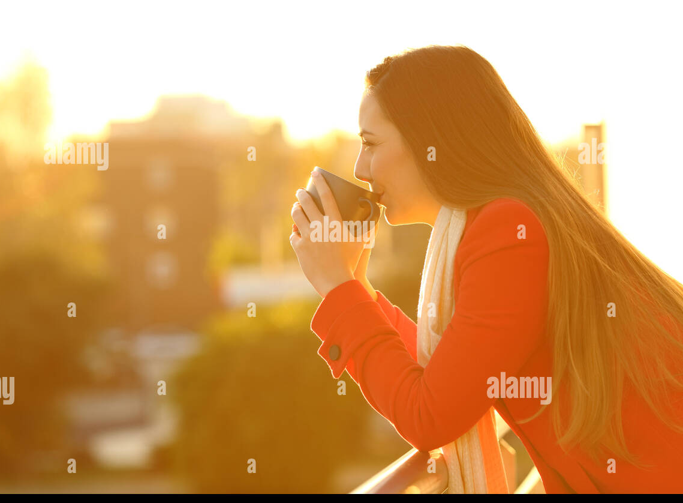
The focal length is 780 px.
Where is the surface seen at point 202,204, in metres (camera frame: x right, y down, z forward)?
(-4.63, -1.55, 26.28)

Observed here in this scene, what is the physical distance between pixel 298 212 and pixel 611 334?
18.9 inches

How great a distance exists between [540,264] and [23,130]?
2031 centimetres

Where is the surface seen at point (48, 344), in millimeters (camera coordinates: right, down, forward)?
(-6644, 2104, 17797)

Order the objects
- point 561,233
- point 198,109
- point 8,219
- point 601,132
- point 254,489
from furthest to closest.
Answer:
point 198,109
point 8,219
point 254,489
point 601,132
point 561,233

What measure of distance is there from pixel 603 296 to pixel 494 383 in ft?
0.67

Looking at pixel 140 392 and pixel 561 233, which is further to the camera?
pixel 140 392

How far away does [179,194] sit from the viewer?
26.3m

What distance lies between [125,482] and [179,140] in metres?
12.1

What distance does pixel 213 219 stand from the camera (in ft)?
86.4

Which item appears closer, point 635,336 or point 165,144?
point 635,336

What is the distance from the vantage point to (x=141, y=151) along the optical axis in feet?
85.6

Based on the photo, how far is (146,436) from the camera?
69.9ft

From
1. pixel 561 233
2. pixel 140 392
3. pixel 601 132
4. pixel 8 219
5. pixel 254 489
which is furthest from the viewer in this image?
pixel 140 392

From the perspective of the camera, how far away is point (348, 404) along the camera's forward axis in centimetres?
1181

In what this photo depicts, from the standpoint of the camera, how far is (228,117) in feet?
89.1

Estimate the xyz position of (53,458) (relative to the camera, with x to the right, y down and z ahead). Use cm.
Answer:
(-674, 484, 1833)

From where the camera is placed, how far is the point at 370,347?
3.34 ft

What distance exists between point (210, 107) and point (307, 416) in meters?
19.2

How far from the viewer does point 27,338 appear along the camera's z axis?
17.0 m

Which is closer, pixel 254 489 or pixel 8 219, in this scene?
pixel 254 489

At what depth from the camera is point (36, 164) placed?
770 inches

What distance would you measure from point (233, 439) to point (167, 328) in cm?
1564
